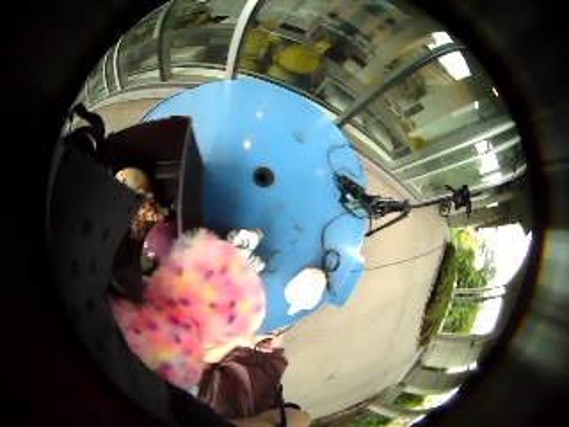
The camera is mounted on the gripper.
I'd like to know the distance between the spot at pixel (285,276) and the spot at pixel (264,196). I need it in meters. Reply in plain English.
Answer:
Just about 0.270 meters.
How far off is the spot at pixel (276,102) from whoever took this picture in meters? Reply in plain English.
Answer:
The camera is 0.509 meters from the spot at pixel (276,102).
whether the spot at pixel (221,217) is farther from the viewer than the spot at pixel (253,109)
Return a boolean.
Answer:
False
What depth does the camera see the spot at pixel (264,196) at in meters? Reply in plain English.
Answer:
Looks like 0.426 meters.
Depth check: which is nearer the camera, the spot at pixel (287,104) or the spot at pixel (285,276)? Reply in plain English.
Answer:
The spot at pixel (285,276).
